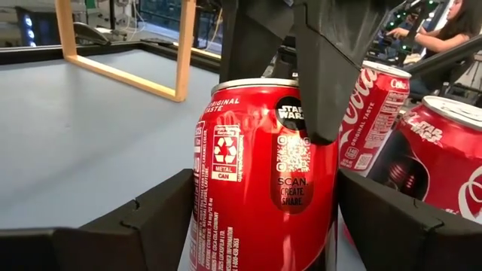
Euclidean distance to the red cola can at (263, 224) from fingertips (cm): 3.0
